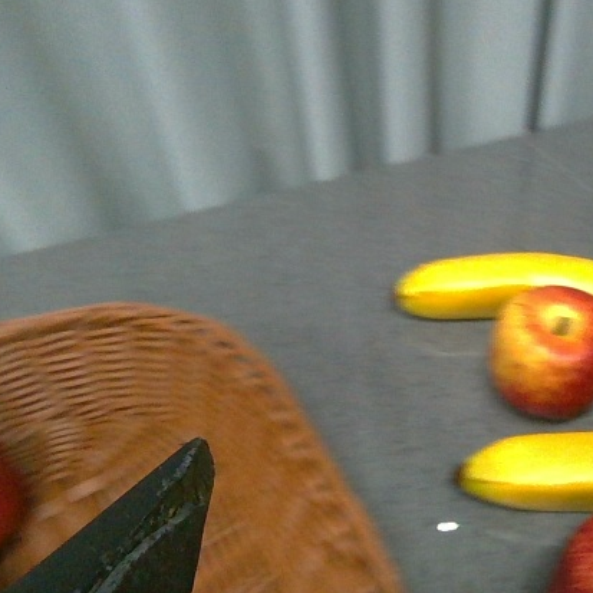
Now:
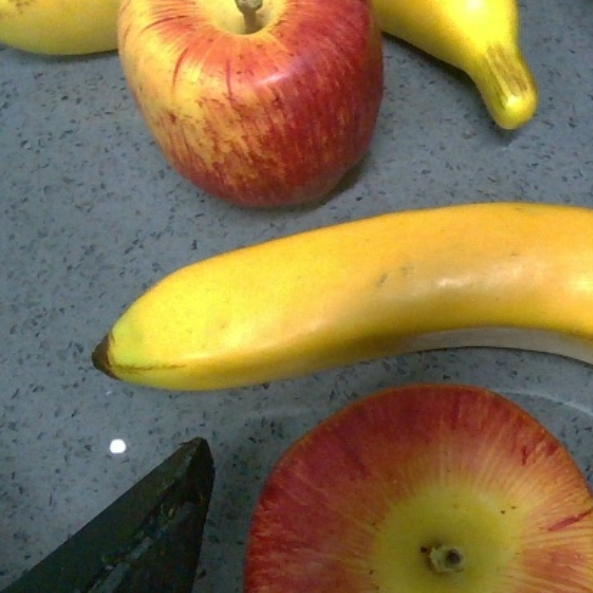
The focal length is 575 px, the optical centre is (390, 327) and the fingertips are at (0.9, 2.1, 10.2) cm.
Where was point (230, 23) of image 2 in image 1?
[555, 330]
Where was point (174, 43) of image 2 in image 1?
[530, 335]
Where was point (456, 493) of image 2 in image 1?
out of view
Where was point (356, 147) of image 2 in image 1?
out of view
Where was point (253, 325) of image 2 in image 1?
[547, 471]
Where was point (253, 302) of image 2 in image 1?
[549, 460]
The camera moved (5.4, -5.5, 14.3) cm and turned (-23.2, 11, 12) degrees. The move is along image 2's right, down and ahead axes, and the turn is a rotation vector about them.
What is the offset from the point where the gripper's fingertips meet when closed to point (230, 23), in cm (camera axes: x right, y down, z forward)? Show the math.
Same point in image 1: (555, 330)
Lens distortion: small
With the camera's turn undone = (555, 330) rotated by (23.2, -11, -12) degrees = (421, 64)
Shift in x = 421 − 230 = 191 px
Pixels from centre = 421 − 390 = 31 px
Depth = (focal length × move right − pixels from centre × move ahead) / shift = (575 × 5.4 − 31 × 14.3) / 191 = (3105 − 443.3) / 191 = 2661.7 / 191 = 13.9 cm
Right of the camera = (x − centre x) × depth / focal length = (230 − 390) × 13.9 / 575 = -3.9 cm
Down from the camera = (y − centre y) × depth / focal length = (23 − 327) × 13.9 / 575 = -7.3 cm
From the fingertips = (right, down, depth) − fingertips = (-3.9, -7.3, 13.9) − (0.9, 2.1, 10.2) = (-4.8, -9.4, 3.7) cm
Is that point where the fingertips would close? no
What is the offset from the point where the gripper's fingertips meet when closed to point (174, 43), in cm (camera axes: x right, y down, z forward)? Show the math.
Same point in image 1: (530, 335)
Lens distortion: small
With the camera's turn undone = (530, 335) rotated by (23.2, -11, -12) degrees = (396, 74)
Shift in x = 396 − 174 = 222 px
Pixels from centre = 396 − 390 = 6 px
Depth = (focal length × move right − pixels from centre × move ahead) / shift = (575 × 5.4 − 6 × 14.3) / 222 = (3105 − 85.8) / 222 = 3019.2 / 222 = 13.6 cm
Right of the camera = (x − centre x) × depth / focal length = (174 − 390) × 13.6 / 575 = -5.1 cm
Down from the camera = (y − centre y) × depth / focal length = (43 − 327) × 13.6 / 575 = -6.7 cm
From the fingertips = (right, down, depth) − fingertips = (-5.1, -6.7, 13.6) − (0.9, 2.1, 10.2) = (-6.0, -8.8, 3.4) cm
Is that point where the fingertips would close? no
